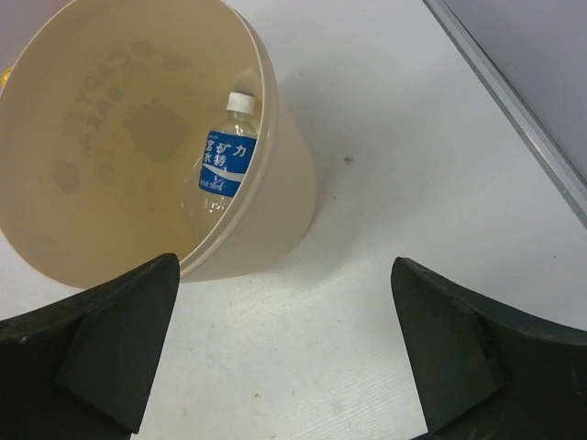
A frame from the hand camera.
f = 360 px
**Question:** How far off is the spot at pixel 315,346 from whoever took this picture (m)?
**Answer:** Roughly 0.428 metres

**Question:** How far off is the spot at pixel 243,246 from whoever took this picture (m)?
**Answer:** Roughly 0.267 metres

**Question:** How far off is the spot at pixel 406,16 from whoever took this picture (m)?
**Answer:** Roughly 0.455 metres

